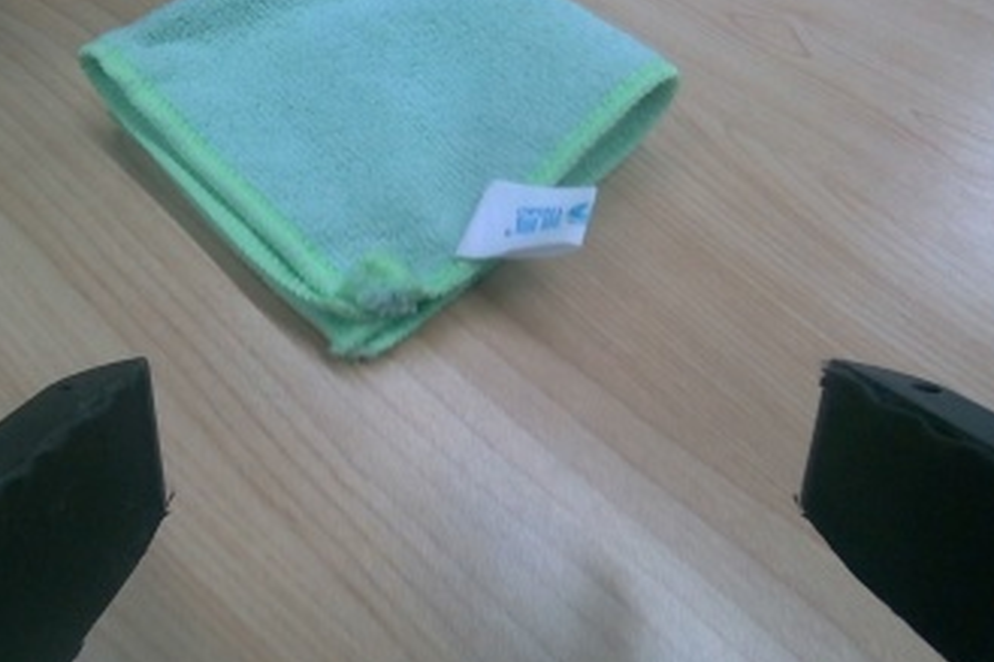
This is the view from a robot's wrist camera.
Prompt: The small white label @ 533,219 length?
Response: Roughly 2.8 centimetres at its longest.

